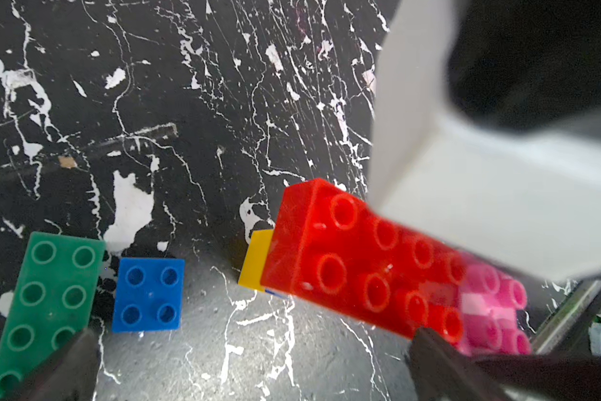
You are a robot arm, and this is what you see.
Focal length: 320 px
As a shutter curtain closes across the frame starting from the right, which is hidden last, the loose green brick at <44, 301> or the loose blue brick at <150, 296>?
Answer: The loose green brick
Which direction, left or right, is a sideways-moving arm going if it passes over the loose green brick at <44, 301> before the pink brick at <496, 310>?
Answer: Right
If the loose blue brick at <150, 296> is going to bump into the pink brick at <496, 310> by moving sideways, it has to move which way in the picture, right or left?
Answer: Right
